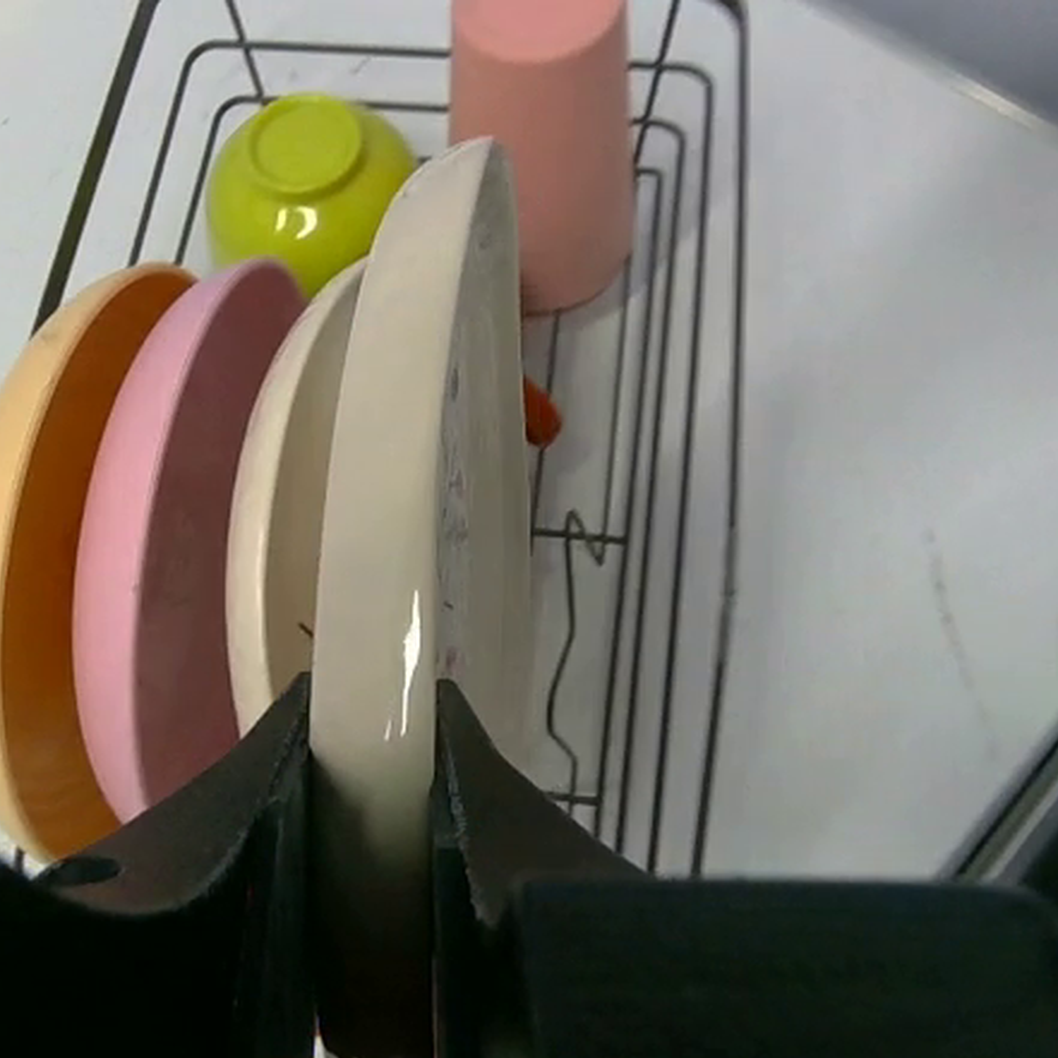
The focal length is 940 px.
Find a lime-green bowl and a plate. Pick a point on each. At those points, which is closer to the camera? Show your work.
Lime-green bowl: at (308, 178), depth ~ 39.3 cm
Plate: at (25, 485), depth ~ 22.1 cm
Depths: 22.1 < 39.3
Closer to the camera: plate
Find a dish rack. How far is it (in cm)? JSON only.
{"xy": [632, 521], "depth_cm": 41.4}
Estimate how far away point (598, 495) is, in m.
0.421
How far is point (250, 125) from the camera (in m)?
0.404
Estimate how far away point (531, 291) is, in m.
0.409
